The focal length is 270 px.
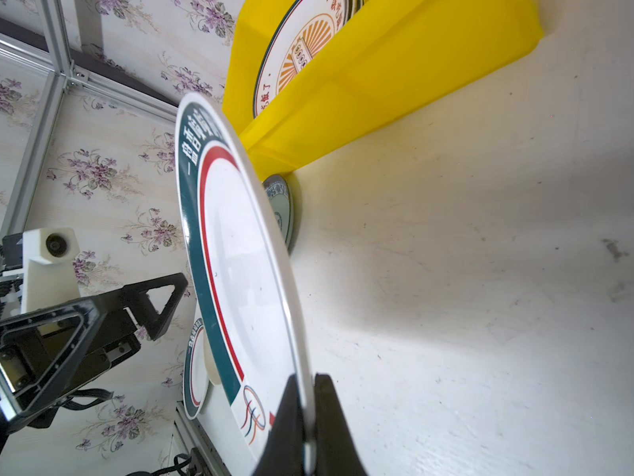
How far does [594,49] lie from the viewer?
0.469 ft

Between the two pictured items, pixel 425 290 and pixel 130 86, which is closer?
pixel 425 290

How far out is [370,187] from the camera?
253mm

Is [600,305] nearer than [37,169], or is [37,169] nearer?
[600,305]

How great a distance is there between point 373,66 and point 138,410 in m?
0.838

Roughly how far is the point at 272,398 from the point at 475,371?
0.119 meters

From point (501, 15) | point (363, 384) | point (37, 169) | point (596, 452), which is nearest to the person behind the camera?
point (596, 452)

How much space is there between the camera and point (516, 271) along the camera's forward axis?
153 mm

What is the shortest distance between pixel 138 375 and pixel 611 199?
0.855 metres

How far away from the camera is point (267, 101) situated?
0.383 metres

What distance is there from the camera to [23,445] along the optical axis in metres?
0.523

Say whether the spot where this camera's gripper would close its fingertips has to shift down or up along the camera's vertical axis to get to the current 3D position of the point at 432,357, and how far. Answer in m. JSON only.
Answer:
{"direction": "down", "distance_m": 0.025}

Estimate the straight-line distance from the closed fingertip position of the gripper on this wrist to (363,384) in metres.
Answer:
0.149

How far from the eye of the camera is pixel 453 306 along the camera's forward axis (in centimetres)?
17.7

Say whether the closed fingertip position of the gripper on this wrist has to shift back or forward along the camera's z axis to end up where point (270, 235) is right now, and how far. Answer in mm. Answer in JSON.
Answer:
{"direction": "back", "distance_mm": 24}

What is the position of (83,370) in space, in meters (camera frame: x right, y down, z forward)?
(-0.196, 0.104, 0.216)

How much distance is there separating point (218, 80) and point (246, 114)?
0.384 m

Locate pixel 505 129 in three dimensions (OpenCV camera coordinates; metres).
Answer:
(0.117, -0.063, 0.170)

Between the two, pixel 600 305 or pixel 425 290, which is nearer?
pixel 600 305

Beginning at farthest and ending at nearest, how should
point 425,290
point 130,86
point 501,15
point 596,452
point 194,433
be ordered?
point 130,86
point 194,433
point 425,290
point 501,15
point 596,452

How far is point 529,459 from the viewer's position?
13.6 cm

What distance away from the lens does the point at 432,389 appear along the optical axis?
7.03 inches

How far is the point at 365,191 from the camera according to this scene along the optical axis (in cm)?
25.6

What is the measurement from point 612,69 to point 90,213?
0.867m

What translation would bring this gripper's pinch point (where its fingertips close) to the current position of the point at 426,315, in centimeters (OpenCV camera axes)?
(8.1, 0.1, 9.6)

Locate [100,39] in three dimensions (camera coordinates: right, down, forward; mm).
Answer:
(-527, -452, 622)

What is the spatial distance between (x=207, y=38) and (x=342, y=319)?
0.645 m
